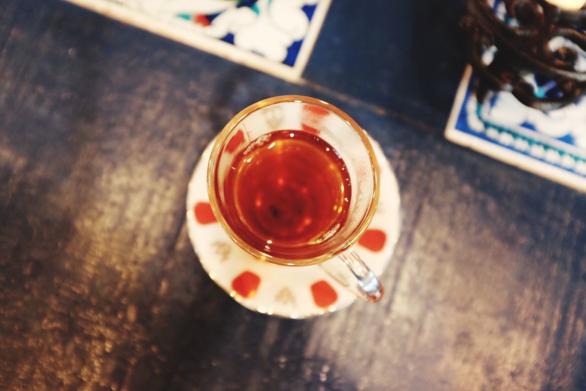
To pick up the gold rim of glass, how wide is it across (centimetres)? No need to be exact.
That'd be about 7 centimetres.

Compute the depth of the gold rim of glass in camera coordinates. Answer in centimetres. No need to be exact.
21 centimetres or so.

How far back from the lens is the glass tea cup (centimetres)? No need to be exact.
Roughly 23 centimetres.

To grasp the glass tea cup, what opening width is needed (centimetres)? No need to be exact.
About 7 centimetres across.

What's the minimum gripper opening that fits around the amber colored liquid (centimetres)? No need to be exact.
5 centimetres wide.

